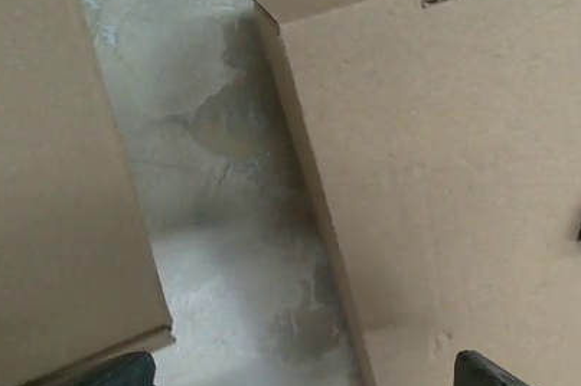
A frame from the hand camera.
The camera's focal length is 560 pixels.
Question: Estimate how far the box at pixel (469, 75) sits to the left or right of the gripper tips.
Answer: 4.0 centimetres to the right, more or less.

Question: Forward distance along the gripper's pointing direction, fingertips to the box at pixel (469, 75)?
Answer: Estimated 4.1 centimetres.

